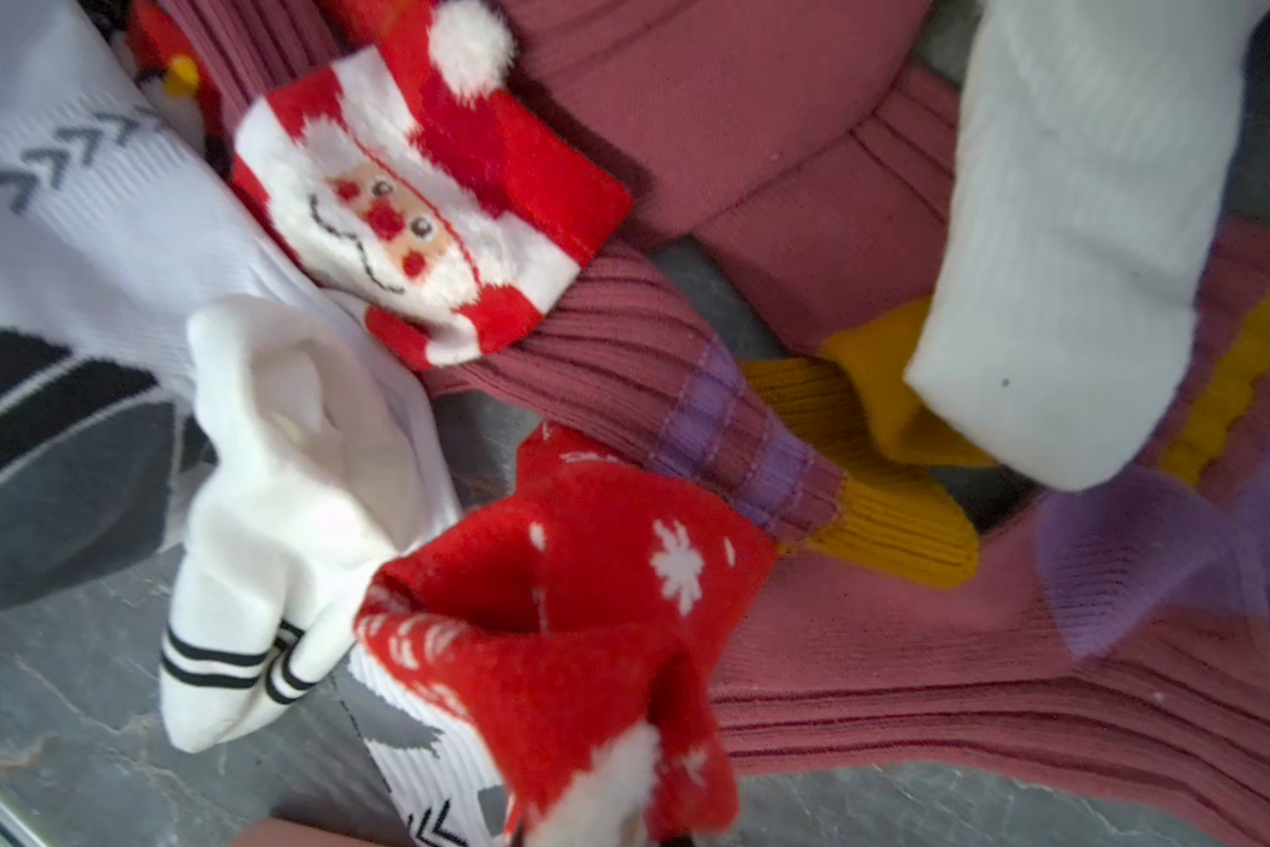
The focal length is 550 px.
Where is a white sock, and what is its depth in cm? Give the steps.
Pixel: (1102, 90)
Edge pixels: (954, 194), (1206, 254)
Size in pixels = √((1206 − 954)² + (254 − 194)²) = 259 px
Real size ≈ 5.5 cm
Distance from the camera = focal length × real size / size in pixels = 550 × 5.5 / 259 = 11.7 cm
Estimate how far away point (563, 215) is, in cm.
13.3
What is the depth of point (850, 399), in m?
0.14
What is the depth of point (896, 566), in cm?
13.1
